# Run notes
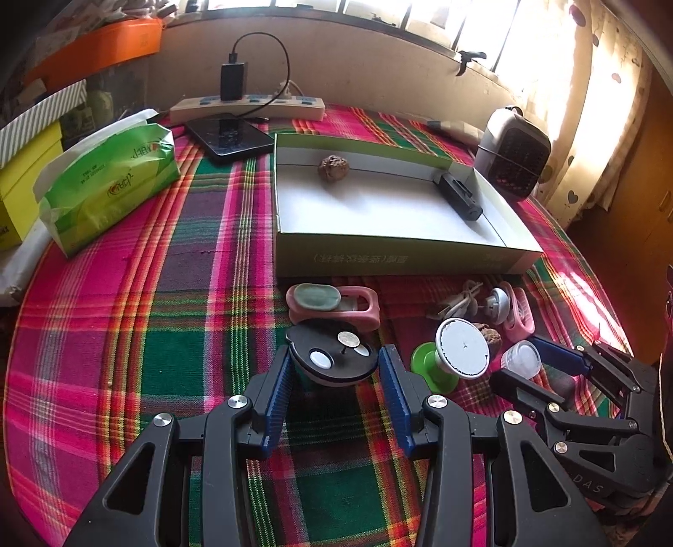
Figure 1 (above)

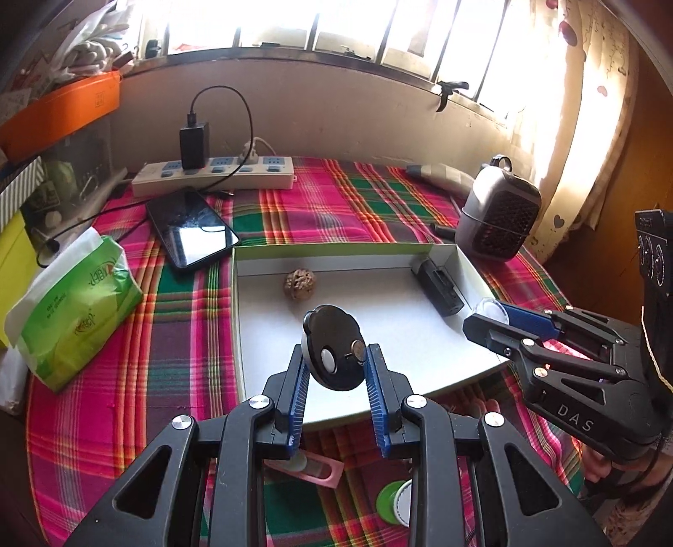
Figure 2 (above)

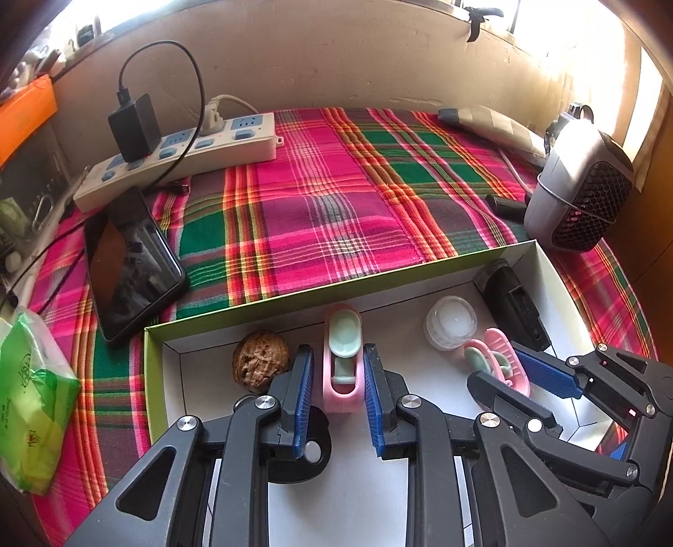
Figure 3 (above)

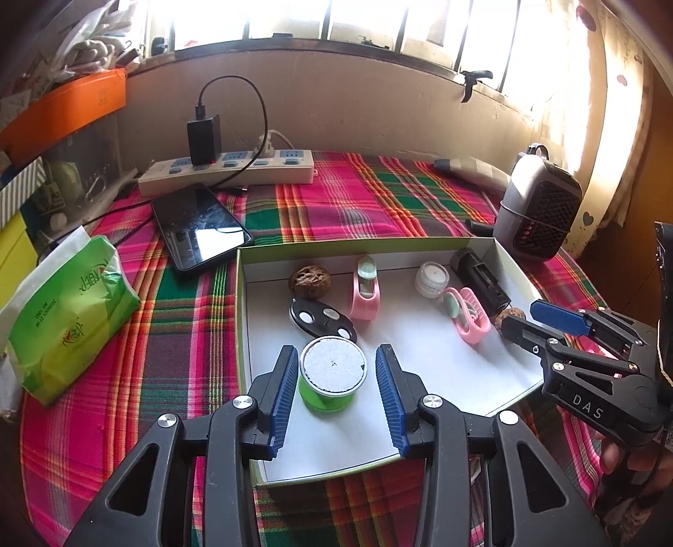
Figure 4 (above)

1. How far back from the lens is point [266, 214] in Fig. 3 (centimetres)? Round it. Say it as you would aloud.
eighteen centimetres
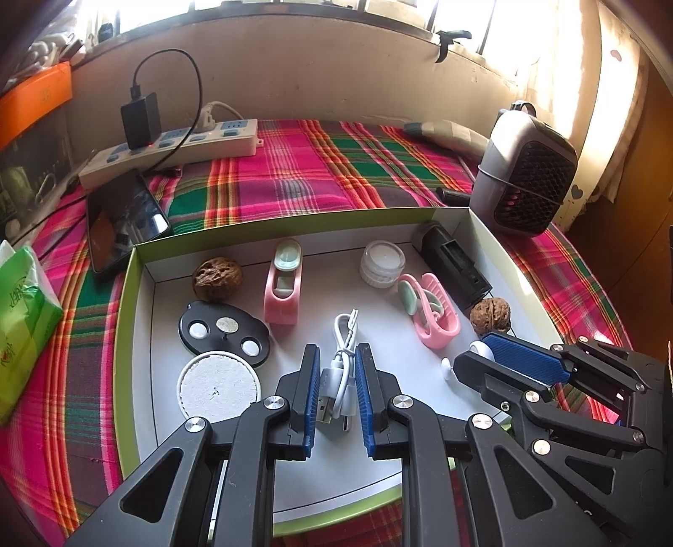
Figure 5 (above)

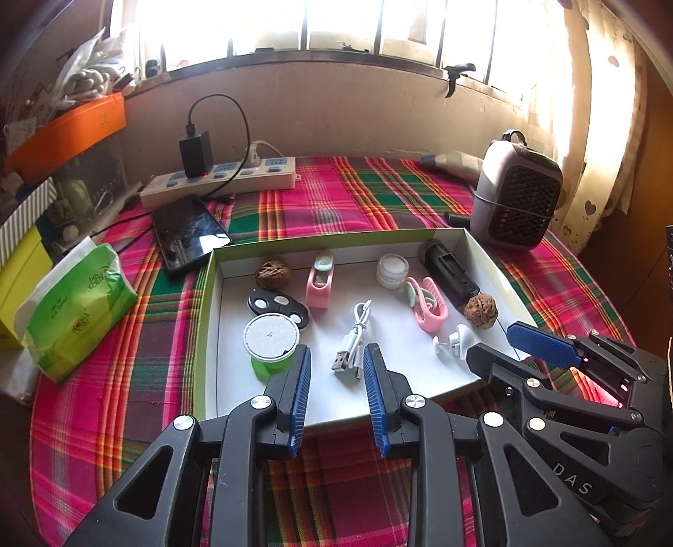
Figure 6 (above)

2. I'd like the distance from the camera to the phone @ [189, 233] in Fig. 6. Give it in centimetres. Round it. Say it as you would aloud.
twenty-five centimetres
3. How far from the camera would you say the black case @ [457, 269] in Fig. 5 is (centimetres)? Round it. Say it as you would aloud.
sixteen centimetres
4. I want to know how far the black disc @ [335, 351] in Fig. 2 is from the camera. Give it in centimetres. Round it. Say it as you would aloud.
eleven centimetres
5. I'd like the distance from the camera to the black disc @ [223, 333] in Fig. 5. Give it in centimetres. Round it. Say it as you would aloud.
eleven centimetres
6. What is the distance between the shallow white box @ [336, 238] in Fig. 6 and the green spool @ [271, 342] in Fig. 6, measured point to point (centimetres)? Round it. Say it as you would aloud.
eleven centimetres
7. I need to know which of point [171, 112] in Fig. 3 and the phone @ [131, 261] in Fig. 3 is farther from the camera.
point [171, 112] in Fig. 3
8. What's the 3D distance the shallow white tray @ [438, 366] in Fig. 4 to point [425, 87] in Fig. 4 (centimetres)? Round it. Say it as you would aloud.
fifty-one centimetres
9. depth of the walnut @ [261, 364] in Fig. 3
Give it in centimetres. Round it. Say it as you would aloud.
ten centimetres
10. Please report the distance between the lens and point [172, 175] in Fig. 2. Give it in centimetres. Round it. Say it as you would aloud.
thirty centimetres
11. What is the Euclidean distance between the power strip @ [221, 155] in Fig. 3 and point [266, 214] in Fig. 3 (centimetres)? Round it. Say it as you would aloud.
nine centimetres
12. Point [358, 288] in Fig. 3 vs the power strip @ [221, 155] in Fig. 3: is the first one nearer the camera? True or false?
true
